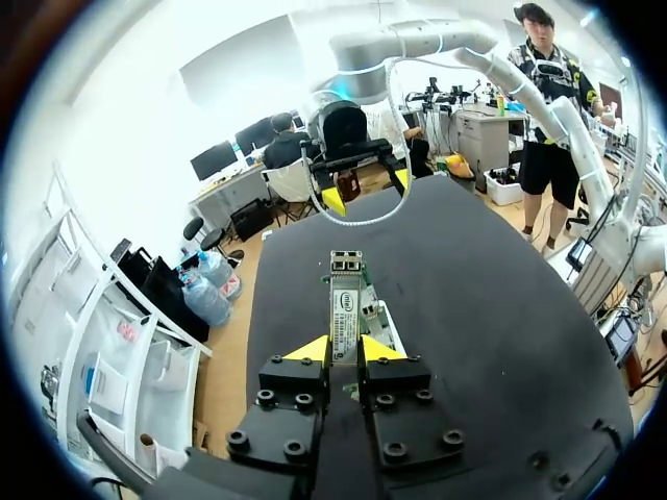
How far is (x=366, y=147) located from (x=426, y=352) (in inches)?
13.38

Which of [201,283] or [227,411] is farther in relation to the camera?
[201,283]

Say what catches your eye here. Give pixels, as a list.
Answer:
- optical module (344, 297)

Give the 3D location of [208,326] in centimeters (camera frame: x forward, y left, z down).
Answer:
(152.6, 113.8, 60.5)

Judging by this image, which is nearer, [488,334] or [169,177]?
[488,334]

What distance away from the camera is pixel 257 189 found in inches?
112.72

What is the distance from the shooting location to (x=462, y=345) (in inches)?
11.75

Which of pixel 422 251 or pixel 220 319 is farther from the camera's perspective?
pixel 220 319

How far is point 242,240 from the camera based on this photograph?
242.4cm

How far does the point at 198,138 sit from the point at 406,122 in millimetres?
2738

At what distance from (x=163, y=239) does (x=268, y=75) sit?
2273 millimetres

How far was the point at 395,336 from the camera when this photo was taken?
35.0 centimetres

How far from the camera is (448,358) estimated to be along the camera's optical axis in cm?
29.1

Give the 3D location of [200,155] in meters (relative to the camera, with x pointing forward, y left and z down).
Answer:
(2.158, 1.835, -1.269)

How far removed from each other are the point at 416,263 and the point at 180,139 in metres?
3.293

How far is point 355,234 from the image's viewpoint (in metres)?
0.593

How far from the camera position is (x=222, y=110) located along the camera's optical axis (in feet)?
6.857

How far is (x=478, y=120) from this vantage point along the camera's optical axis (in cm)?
131.5
